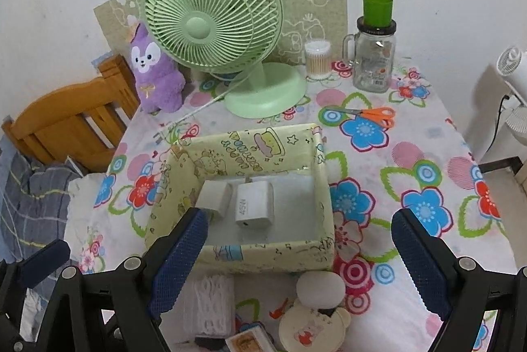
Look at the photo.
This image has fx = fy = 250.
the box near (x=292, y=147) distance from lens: 32.2 cm
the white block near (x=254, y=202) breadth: 4.9 cm
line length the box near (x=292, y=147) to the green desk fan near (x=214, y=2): 21.1 cm
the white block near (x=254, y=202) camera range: 31.1 cm
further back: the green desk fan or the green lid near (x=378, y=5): The green lid
